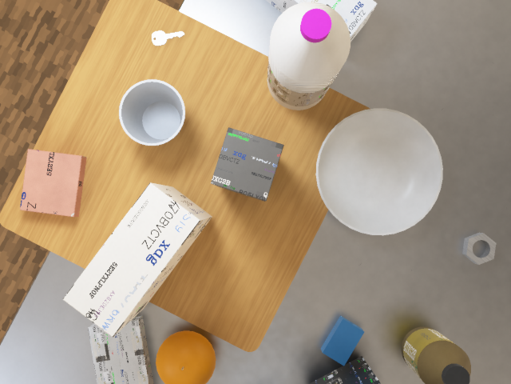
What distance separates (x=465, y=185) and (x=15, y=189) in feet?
2.090

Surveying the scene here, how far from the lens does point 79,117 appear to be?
3.290 ft

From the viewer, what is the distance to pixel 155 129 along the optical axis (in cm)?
99.8

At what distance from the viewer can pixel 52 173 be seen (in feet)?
3.193

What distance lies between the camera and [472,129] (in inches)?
39.43

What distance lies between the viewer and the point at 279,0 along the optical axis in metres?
0.954

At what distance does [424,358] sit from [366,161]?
0.925 ft

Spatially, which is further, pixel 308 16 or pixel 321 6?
pixel 321 6

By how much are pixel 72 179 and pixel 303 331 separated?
38.6 cm

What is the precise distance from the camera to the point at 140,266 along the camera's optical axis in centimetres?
78.6

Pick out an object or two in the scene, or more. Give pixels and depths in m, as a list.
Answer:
- bottle [306,54]: 0.730 m

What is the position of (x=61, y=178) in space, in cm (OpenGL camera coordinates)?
(-26.7, 1.9, -97.3)

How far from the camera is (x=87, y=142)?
1.002m

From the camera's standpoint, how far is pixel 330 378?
96.6cm

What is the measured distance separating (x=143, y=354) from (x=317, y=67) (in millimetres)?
468

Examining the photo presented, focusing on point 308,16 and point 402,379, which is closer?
point 308,16

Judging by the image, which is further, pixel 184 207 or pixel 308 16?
pixel 184 207

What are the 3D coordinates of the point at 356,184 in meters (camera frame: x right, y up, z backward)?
(0.142, 0.011, -0.996)
